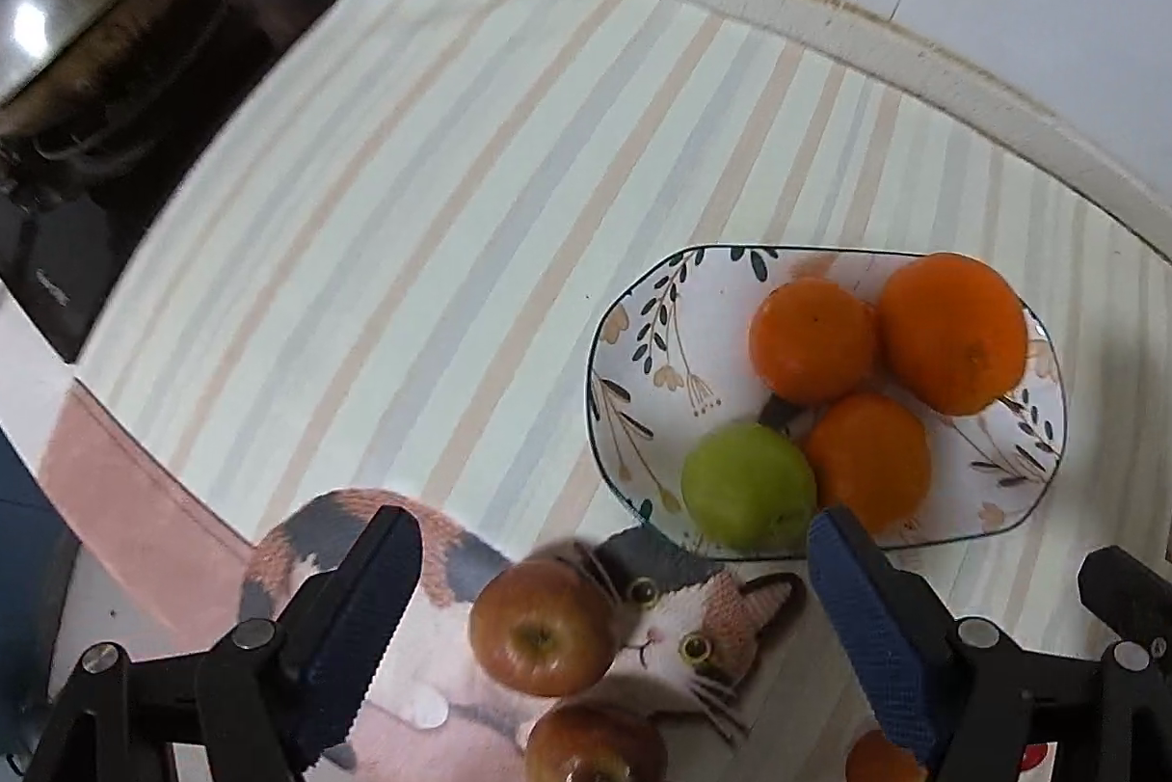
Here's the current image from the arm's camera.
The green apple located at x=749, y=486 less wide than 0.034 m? No.
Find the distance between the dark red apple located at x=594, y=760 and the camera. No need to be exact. ~0.20 m.
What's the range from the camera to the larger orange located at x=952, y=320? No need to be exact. ~0.24 m.
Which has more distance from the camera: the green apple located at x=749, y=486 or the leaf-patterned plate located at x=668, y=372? The leaf-patterned plate.
